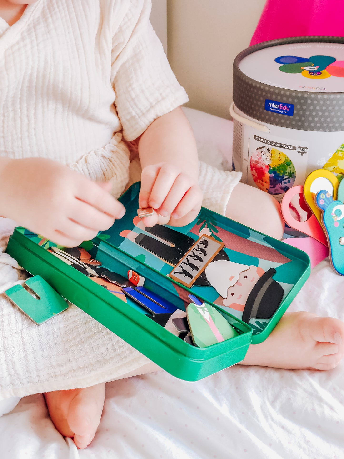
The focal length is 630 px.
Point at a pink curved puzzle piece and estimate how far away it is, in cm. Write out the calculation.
Position in the image: (301, 226)
Edge pixels: (283, 194), (326, 246)
Apparent span = sqrt((326 - 283)**2 + (246 - 194)**2) = 67 px
True span ~ 6.0 cm
Depth = focal length * true span / apparent span = 630 * 6.0 / 67 = 56.4 cm
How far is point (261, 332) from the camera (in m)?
0.441
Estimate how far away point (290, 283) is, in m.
0.472
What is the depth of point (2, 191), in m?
0.448
